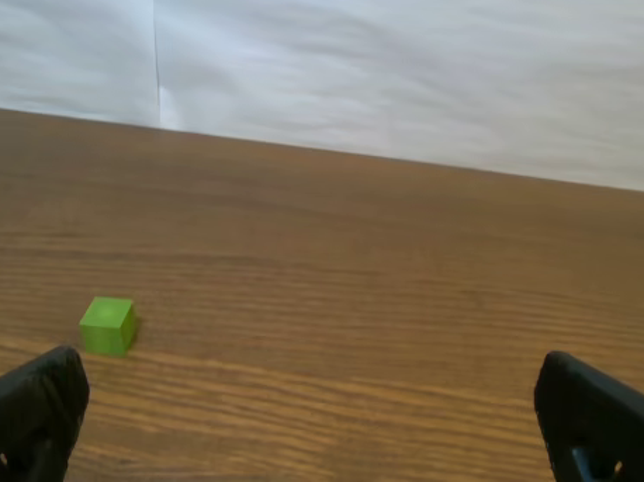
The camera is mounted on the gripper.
I'm about to grab the green cube at (108, 325). How wide is it? I need it in centimeters. Reply in plain English.

Around 4 cm across.

Need depth of the green cube at (108, 325) from the camera. I need it in centimeters. Reply in plain English.

The depth is 30 cm.

